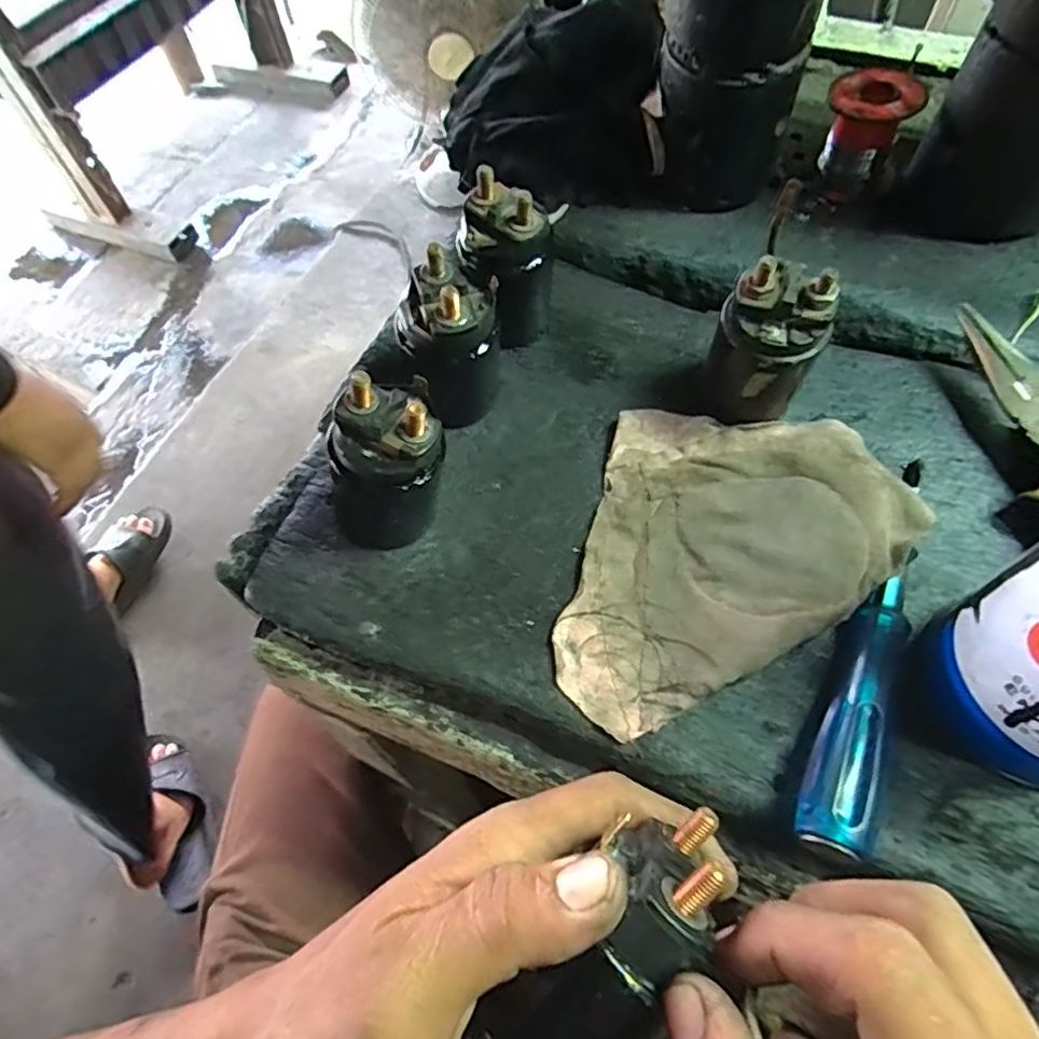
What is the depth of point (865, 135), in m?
0.373
